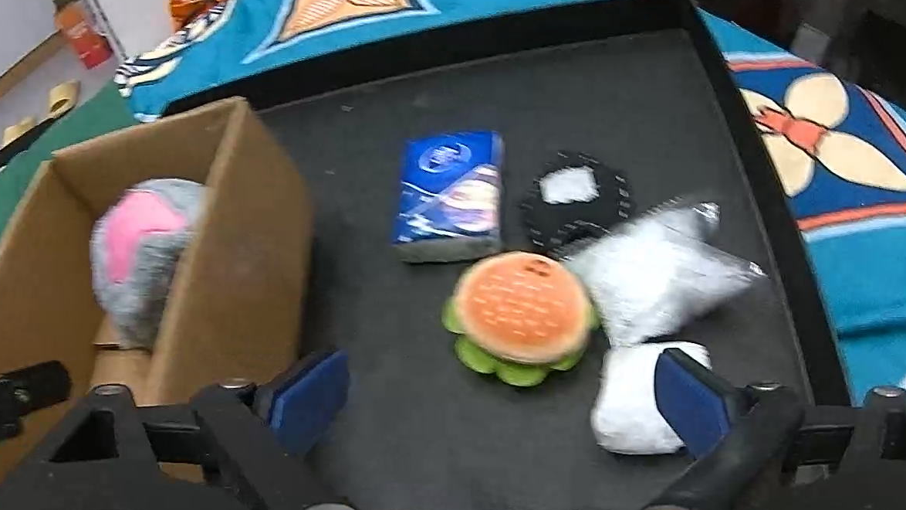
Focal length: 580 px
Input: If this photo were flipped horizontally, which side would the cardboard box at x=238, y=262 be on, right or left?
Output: Right
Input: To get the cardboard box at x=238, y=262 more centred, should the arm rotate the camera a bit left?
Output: Yes
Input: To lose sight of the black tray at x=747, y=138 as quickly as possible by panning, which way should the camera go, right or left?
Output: Left
